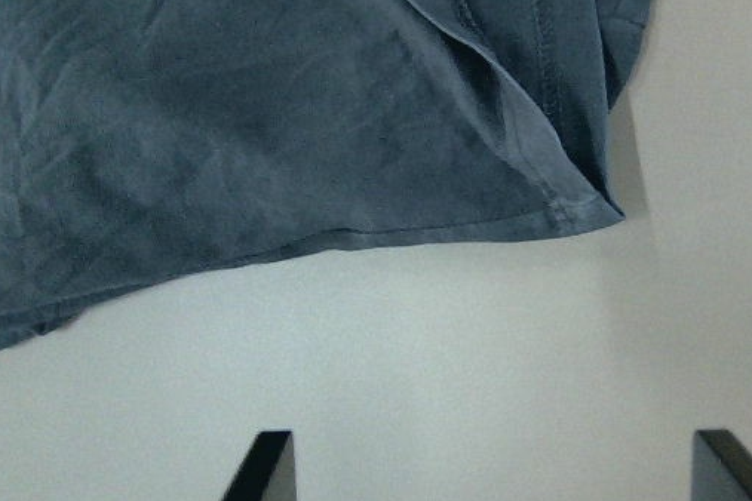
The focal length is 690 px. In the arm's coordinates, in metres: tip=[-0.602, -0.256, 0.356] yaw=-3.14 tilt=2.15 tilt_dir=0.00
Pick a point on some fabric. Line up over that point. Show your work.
Fabric: pixel (257, 64)
Where the gripper would land: (491, 451)
Offset right in the image ≈ -0.159 m
Offset up in the image ≈ -0.104 m, after correcting for the viewing angle (in raw pixels, the point is above the landing spot)
Image right, in the arm's axes = (cos(yaw), sin(yaw)) = (cos(-3.14), sin(-3.14)) = (-1.000, -0.002)
Image up, in the arm's axes = (-sin(yaw), cos(yaw)) = (0.002, -1.000)
Move = offset right · image right + offset up · image up = -0.159 · (-1.000, -0.002) + (-0.104) · (0.002, -1.000) = (0.159, 0.104) m
Goal = tip + move = (-0.602, -0.256) + (0.159, 0.104) = (-0.443, -0.152) m
Distance to move = √(0.159² + 0.104²) = 0.190 m
Lined up before moving (within 0.02 m)? 0.190 ≥ 0.02, so no
